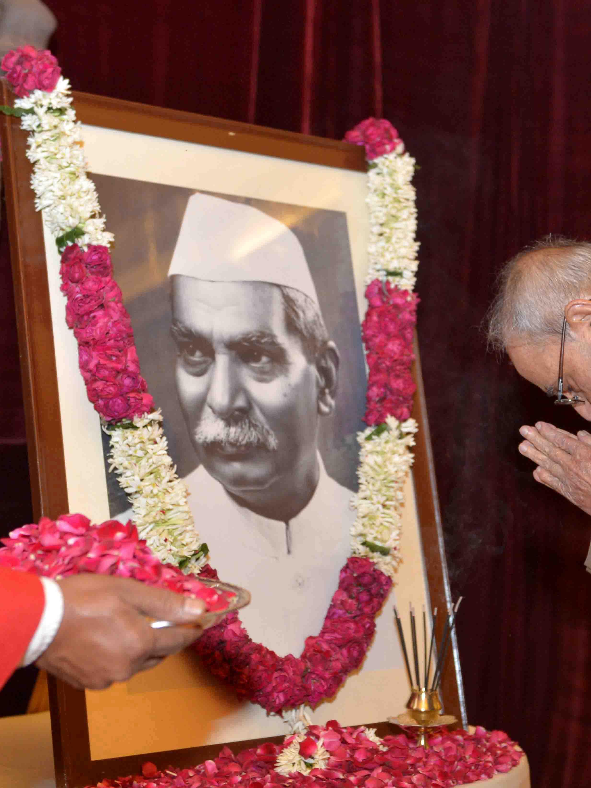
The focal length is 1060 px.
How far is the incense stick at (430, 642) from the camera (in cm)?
308.0
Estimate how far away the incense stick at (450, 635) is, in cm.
303.4
